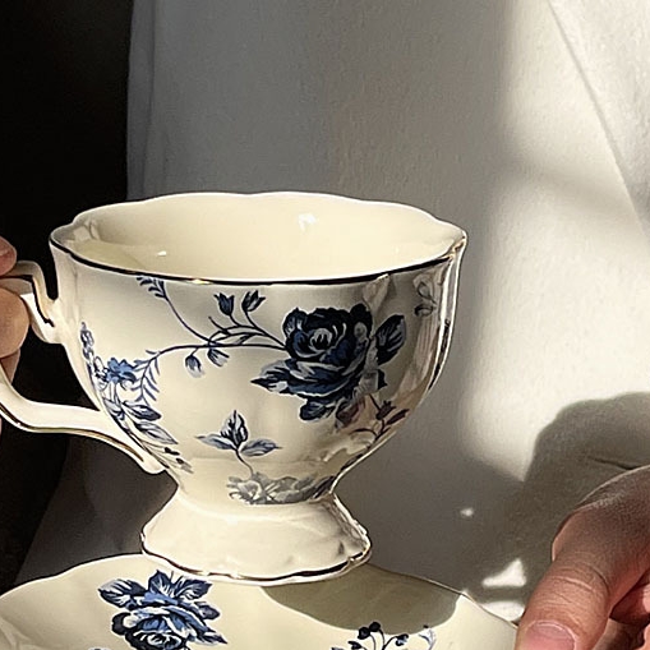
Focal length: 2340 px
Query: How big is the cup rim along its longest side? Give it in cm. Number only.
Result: 9.2
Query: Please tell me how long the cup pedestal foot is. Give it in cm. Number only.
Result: 5.2
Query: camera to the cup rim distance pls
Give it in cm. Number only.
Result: 53.6
